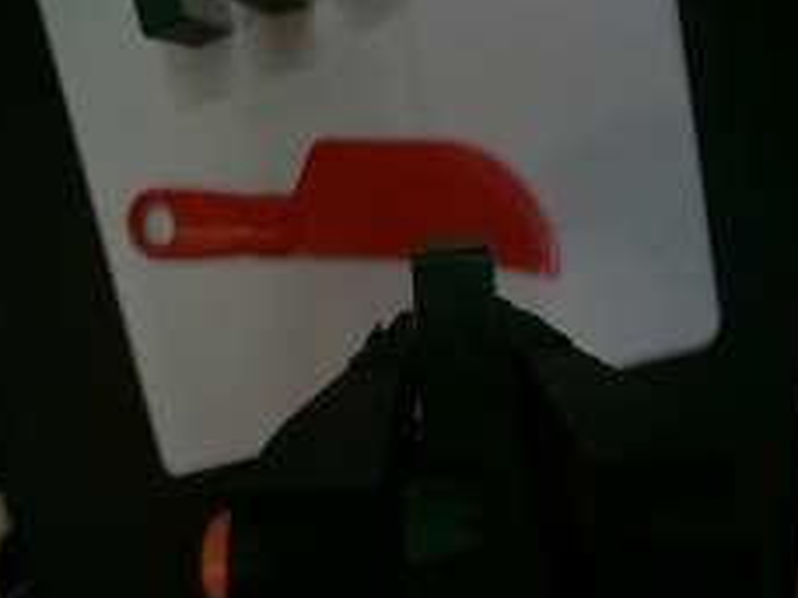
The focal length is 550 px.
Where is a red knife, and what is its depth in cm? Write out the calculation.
Pixel: (330, 204)
Opposite edges: (142, 193), (541, 208)
Apparent size = √((541 - 142)² + (208 - 193)²) = 399 px
Physical size ≈ 18.2 cm
Distance = focal length × physical size / apparent size = 550 × 18.2 / 399 = 25.1 cm
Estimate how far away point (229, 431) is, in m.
0.268
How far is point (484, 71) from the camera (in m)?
0.222
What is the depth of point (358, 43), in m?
0.229
